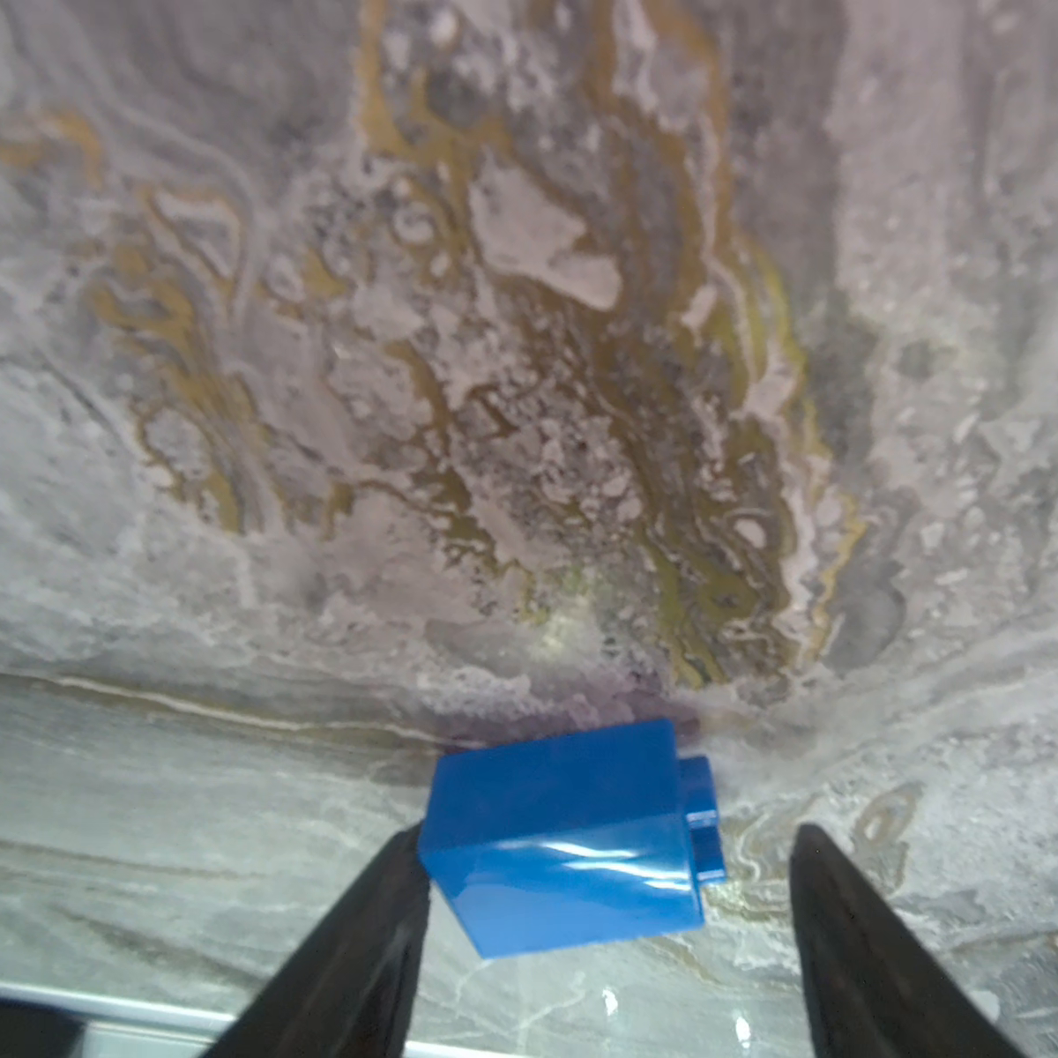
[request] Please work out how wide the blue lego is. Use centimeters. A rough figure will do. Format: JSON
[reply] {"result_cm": 4}
